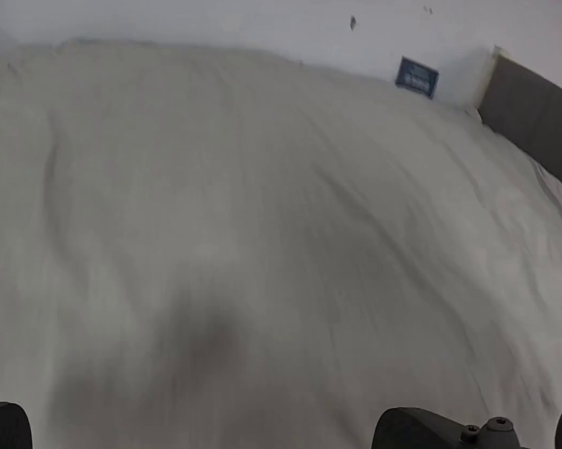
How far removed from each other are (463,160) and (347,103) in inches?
10.52

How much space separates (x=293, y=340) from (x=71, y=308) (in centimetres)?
14.8

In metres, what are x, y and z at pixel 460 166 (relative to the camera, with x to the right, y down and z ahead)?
(0.351, -0.116, 0.535)

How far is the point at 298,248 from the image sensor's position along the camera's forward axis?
25.5cm

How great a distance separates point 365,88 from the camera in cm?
82.2

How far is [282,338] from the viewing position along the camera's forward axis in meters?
0.190

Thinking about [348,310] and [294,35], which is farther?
[294,35]

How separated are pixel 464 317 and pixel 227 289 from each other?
0.732 feet

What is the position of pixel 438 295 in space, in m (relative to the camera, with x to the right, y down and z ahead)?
(0.151, 0.061, 0.265)

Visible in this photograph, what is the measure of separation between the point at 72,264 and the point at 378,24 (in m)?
1.245

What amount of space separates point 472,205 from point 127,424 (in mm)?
507

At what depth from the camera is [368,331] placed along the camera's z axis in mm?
215

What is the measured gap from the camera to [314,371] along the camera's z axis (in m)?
0.179

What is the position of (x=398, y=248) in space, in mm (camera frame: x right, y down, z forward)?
(118, 21, 295)

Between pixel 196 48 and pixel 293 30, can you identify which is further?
pixel 293 30

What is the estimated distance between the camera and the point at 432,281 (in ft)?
0.906

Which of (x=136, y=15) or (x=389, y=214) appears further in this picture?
(x=136, y=15)

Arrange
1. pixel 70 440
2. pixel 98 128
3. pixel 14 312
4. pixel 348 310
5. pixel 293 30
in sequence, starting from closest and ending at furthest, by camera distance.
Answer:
pixel 70 440 < pixel 14 312 < pixel 348 310 < pixel 98 128 < pixel 293 30

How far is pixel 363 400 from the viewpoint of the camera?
17.2 centimetres

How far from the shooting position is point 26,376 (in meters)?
0.116

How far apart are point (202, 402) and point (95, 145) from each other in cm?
29.3

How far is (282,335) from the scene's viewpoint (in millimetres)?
192

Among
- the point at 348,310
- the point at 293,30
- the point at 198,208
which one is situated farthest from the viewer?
the point at 293,30
